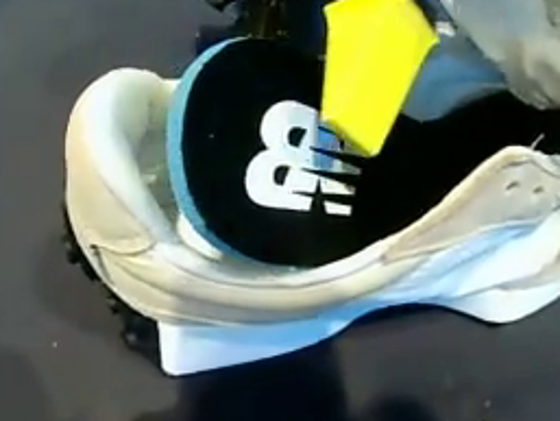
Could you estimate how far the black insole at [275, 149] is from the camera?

12.4 centimetres.

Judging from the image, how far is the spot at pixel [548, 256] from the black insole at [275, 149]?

12.1 centimetres.

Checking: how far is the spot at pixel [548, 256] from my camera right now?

16.3 centimetres.

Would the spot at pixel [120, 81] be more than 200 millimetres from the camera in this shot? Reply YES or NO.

NO.

